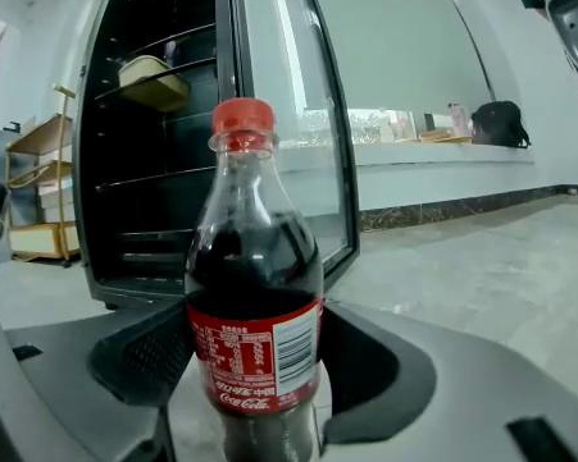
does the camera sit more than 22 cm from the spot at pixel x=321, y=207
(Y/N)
Y
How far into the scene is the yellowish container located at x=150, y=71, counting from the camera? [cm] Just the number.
23.6
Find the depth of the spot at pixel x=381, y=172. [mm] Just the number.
800
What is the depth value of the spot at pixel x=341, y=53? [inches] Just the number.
33.4
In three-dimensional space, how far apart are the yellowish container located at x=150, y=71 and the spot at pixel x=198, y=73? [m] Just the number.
0.330
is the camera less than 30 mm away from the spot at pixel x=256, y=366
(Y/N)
N
